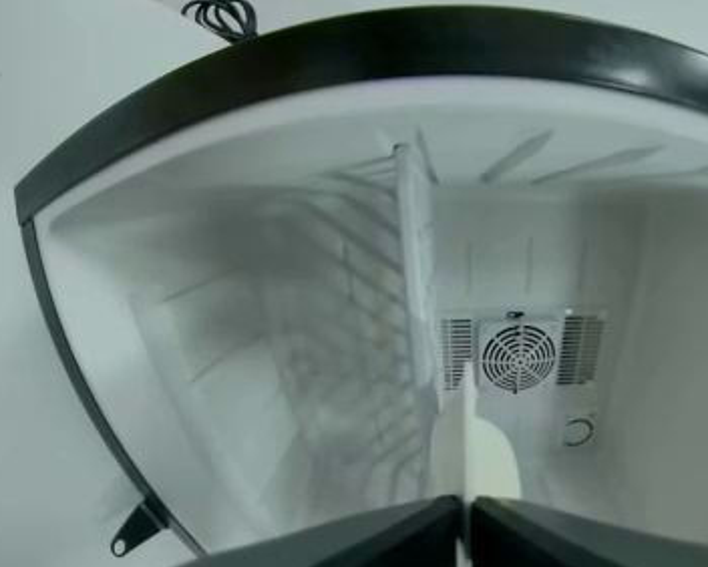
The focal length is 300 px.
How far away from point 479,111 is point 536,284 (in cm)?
23.9

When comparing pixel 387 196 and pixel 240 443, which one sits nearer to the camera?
pixel 240 443

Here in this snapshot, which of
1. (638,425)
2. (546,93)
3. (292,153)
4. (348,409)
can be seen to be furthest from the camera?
(348,409)

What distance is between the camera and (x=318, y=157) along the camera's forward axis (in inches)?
4.73

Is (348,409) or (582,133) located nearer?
(582,133)

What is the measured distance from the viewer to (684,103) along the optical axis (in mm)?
49

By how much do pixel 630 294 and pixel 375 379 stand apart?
298mm

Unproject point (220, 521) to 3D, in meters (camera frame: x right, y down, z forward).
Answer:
(-0.116, 0.169, 0.194)

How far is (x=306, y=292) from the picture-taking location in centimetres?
32.5

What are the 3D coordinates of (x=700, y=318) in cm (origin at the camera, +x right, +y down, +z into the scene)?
(26.2, 1.2, 13.4)

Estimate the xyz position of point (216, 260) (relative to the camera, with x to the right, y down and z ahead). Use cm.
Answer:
(-10.8, -2.0, 25.0)

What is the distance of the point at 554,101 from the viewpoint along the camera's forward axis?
63mm

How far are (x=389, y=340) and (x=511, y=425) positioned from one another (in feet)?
0.603

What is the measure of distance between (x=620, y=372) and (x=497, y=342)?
0.158 m

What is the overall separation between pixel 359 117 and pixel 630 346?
1.106ft

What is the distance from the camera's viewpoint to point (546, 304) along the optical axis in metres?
0.259

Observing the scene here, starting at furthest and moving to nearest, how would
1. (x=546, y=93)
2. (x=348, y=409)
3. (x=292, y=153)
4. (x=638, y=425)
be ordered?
(x=348, y=409) > (x=638, y=425) > (x=292, y=153) > (x=546, y=93)

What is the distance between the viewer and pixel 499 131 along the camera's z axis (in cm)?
8.6

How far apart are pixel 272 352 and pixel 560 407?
0.328m

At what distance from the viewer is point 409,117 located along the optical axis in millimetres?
82

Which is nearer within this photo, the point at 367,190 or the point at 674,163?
the point at 674,163

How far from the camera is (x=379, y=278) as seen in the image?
302mm

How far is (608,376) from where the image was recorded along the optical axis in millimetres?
250
